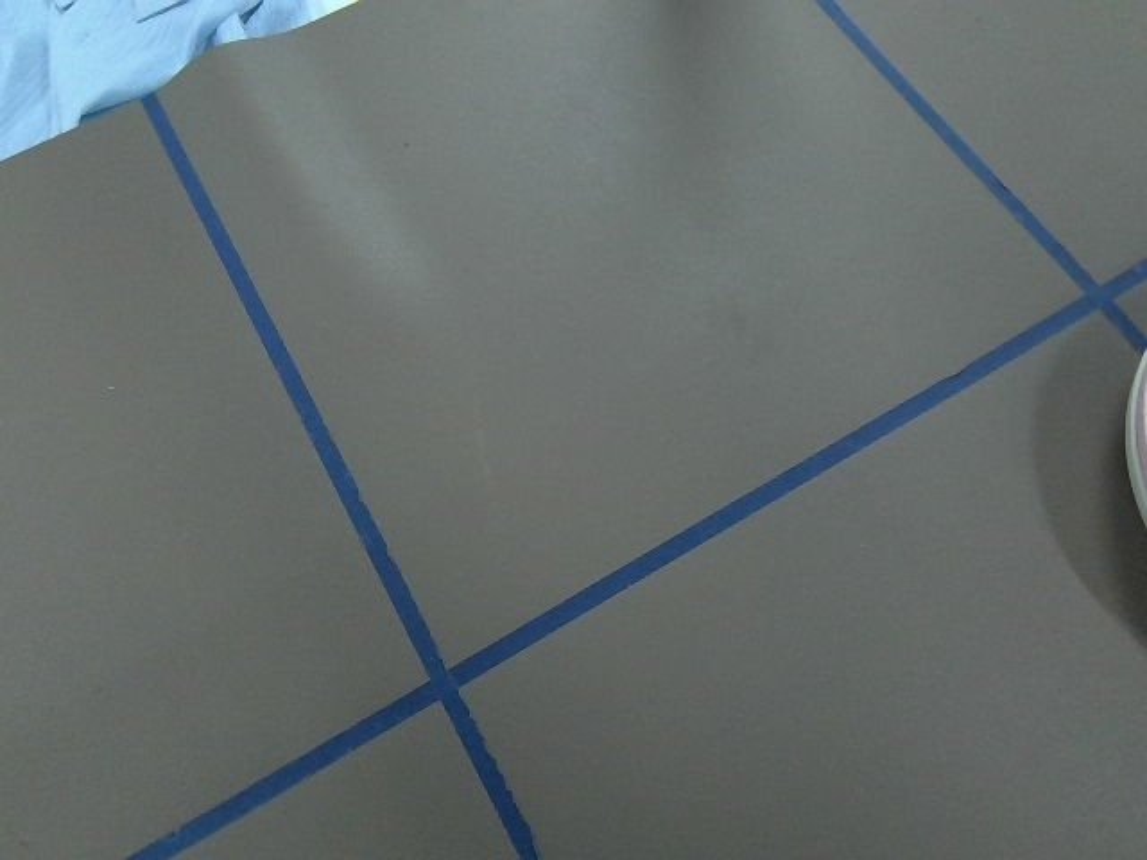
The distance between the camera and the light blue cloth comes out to 58.0 centimetres.
